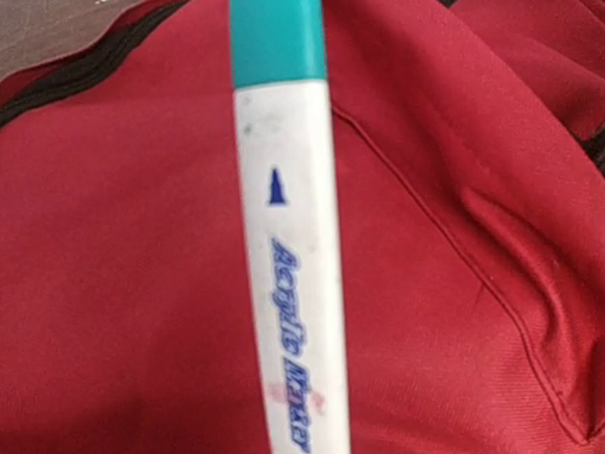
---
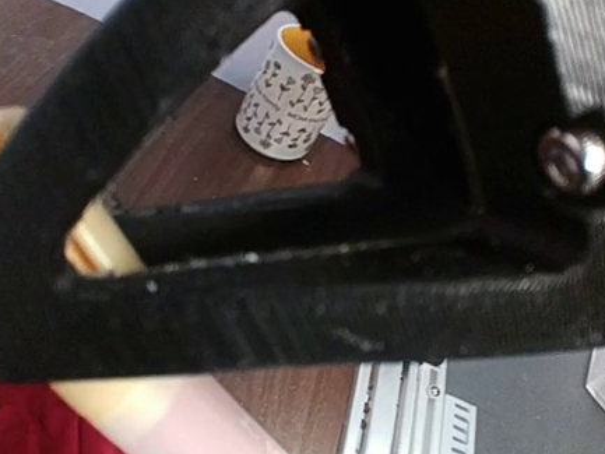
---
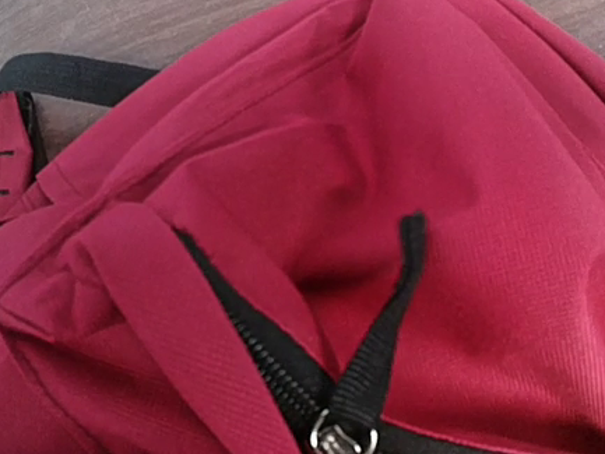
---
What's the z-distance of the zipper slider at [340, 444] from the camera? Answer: 7.6 cm
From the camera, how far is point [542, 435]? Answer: 9.3 cm
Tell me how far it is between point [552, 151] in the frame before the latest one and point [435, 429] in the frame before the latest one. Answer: 38.0 cm
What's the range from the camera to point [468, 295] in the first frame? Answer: 14.4 cm
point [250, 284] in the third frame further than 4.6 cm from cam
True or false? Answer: true
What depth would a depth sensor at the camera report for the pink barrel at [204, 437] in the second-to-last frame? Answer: 6.0 cm
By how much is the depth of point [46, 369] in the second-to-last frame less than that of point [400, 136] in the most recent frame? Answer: 8.4 cm
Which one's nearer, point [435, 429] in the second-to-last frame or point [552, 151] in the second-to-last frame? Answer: point [552, 151] in the second-to-last frame
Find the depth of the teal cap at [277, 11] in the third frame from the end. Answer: 5.4 cm
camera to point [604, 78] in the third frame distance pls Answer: 16.0 cm
